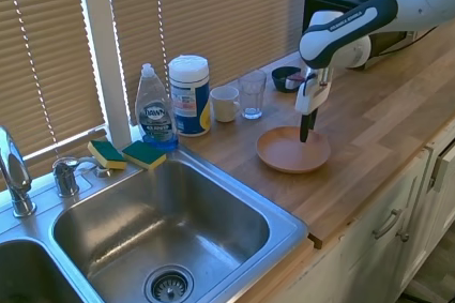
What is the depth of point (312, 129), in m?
1.203
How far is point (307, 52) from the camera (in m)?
0.971
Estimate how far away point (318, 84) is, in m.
1.103
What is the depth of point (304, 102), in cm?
106.5
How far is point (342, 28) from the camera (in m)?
0.905
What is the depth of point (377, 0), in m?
0.844
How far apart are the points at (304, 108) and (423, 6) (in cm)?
36.8
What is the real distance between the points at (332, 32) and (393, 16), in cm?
13.4
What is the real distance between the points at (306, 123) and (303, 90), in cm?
11.9
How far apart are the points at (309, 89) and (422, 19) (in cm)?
31.6
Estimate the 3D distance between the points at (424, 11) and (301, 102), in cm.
36.1
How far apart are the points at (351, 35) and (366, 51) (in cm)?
13.8
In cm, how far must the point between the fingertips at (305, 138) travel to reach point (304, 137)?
3.7
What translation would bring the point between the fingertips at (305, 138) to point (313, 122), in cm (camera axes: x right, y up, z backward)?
2.2, 4.4, -0.6
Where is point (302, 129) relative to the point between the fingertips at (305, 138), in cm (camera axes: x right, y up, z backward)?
-1.6, 2.9, 4.2
